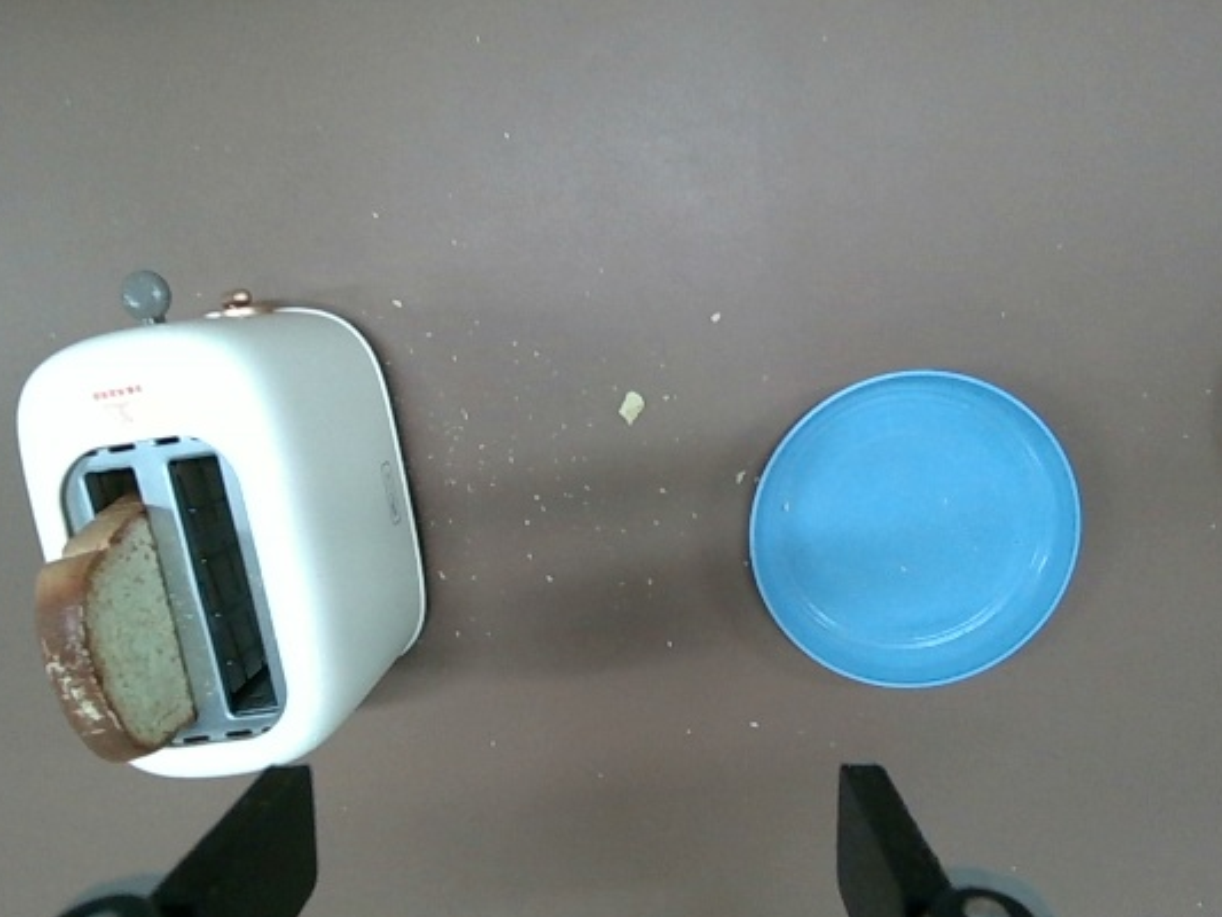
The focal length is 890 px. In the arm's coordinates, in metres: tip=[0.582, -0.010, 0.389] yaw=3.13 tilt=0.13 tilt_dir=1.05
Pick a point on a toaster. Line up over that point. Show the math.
Toaster: at (244, 420)
Going straight down, the gripper lands at: (660, 417)
Offset right in the picture ≈ -0.182 m
Offset up in the picture ≈ 0.029 m
Picture right, in the arm's axes = (cos(yaw), sin(yaw)) = (cos(3.13), sin(3.13)) = (-1.000, 0.012)
Picture up, in the arm's axes = (-sin(yaw), cos(yaw)) = (-0.012, -1.000)
Move = offset right × picture right + offset up × picture up = -0.182 × (-1.000, 0.012) + 0.029 × (-0.012, -1.000) = (0.182, -0.031) m
New position = tip + move = (0.582, -0.010) + (0.182, -0.031) = (0.764, -0.041) m
Length of the move = √(0.182² + (-0.031)²) = 0.185 m
Lined up already (within 0.02 m)? 0.185 ≥ 0.02, so no
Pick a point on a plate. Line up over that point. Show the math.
Plate: at (915, 512)
Going straight down, the gripper lands at: (660, 417)
Offset right in the picture ≈ 0.158 m
Offset up in the picture ≈ -0.060 m
Picture right, in the arm's axes = (cos(yaw), sin(yaw)) = (cos(3.13), sin(3.13)) = (-1.000, 0.012)
Picture up, in the arm's axes = (-sin(yaw), cos(yaw)) = (-0.012, -1.000)
Move = offset right × picture right + offset up × picture up = 0.158 × (-1.000, 0.012) + (-0.060) × (-0.012, -1.000) = (-0.157, 0.062) m
New position = tip + move = (0.582, -0.010) + (-0.157, 0.062) = (0.425, 0.052) m
Length of the move = √((-0.157)² + 0.062²) = 0.169 m
Lined up already (within 0.02 m)? 0.169 ≥ 0.02, so no
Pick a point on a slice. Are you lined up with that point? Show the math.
Slice: at (106, 620)
Going straight down, the gripper lands at: (660, 417)
Offset right in the picture ≈ -0.227 m
Offset up in the picture ≈ -0.048 m
Picture right, in the arm's axes = (cos(yaw), sin(yaw)) = (cos(3.13), sin(3.13)) = (-1.000, 0.012)
Picture up, in the arm's axes = (-sin(yaw), cos(yaw)) = (-0.012, -1.000)
Move = offset right × picture right + offset up × picture up = -0.227 × (-1.000, 0.012) + (-0.048) × (-0.012, -1.000) = (0.228, 0.045) m
New position = tip + move = (0.582, -0.010) + (0.228, 0.045) = (0.810, 0.035) m
Length of the move = √(0.228² + 0.045²) = 0.232 m
Lined up (within 0.02 m)? 0.232 ≥ 0.02, so no
